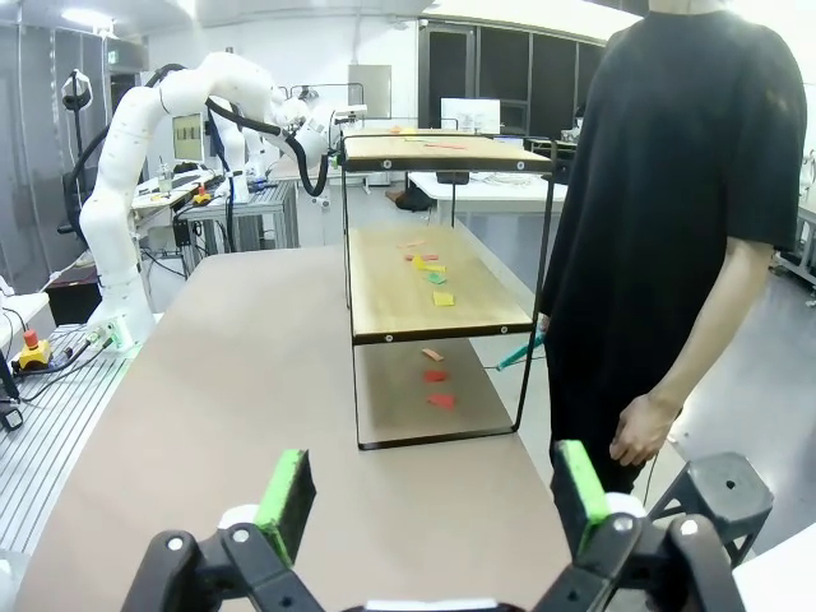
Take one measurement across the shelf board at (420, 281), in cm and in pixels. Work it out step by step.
Physical size: about 19.2 cm
Endpoints: (351, 286), (495, 277)
Size in the image = sqrt((495 - 351)^2 + (286 - 277)^2) = 144 px
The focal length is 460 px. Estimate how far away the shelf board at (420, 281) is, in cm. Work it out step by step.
Depth = focal length * physical size / size in the image = 460 * 19.2 / 144 = 61.3 cm
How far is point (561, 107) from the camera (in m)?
7.62
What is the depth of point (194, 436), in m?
0.58
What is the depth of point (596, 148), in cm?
60.8
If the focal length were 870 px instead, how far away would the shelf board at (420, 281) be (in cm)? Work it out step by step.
Depth = focal length * physical size / size in the image = 870 * 19.2 / 144 = 116.0 cm
